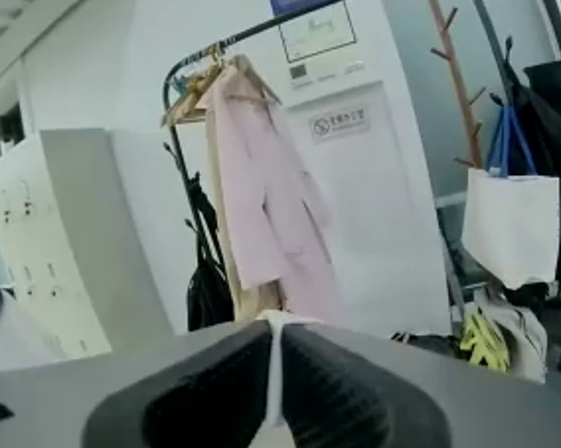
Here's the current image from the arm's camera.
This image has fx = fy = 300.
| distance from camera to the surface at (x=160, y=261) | 1.66 metres |
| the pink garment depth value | 0.77 metres |
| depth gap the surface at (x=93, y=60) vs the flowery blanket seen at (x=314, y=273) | Not in this picture |
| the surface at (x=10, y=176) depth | 1.27 metres |
